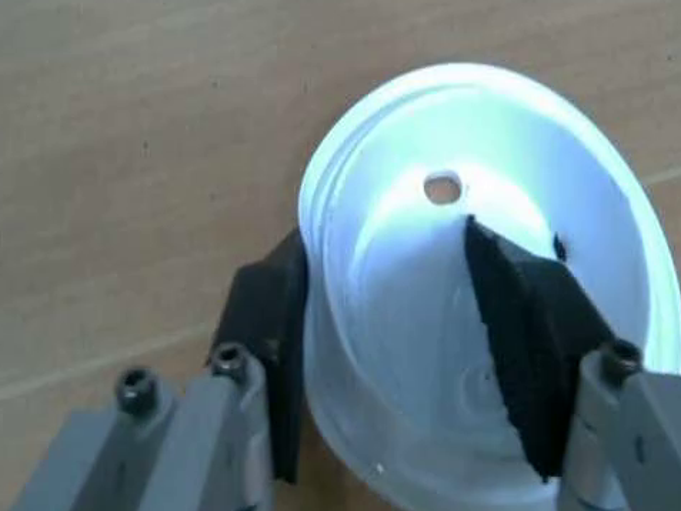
Euclidean the white round plastic lid @ (406, 304)–the spot at pixel (593, 171):
69 mm
the white round plastic lid @ (406, 304) distance from viewpoint:
150 mm
camera depth of the spot at pixel (584, 361):
92 mm
camera depth of the spot at pixel (311, 377):
134 mm
the spot at pixel (593, 171) camera depth:
150 mm
